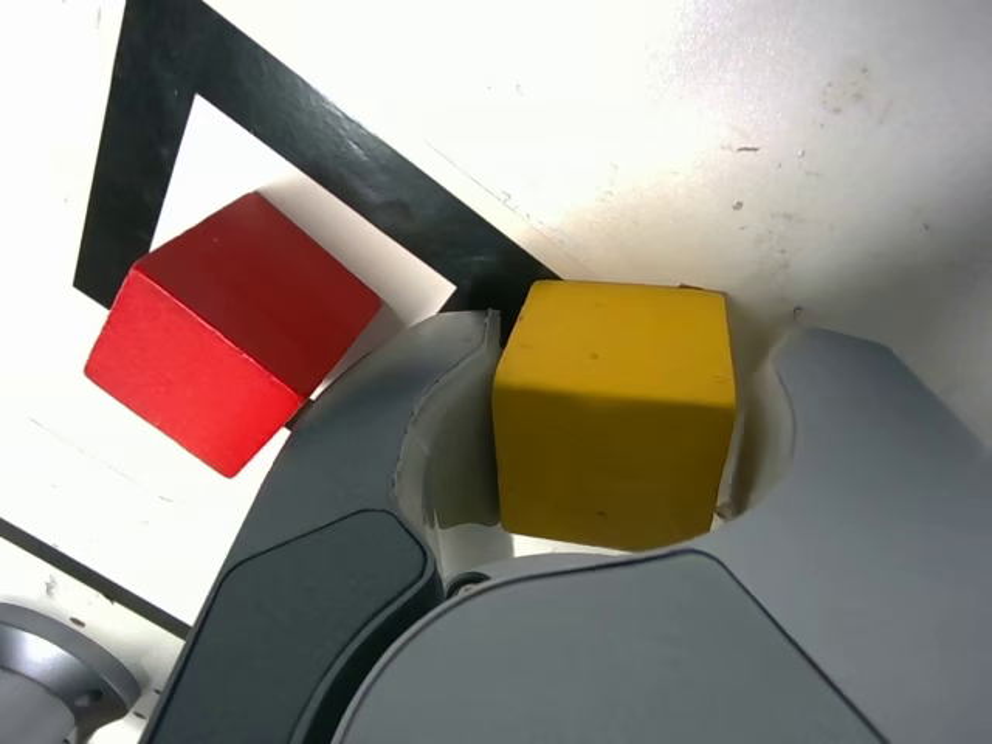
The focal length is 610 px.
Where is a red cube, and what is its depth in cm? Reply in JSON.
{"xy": [236, 316], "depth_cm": 11.8}
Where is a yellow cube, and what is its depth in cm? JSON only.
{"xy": [614, 399], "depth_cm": 9.9}
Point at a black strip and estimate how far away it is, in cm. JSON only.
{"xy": [28, 541], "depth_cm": 28.3}
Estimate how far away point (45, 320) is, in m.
0.19
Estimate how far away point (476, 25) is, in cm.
10.9
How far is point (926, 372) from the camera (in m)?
0.12
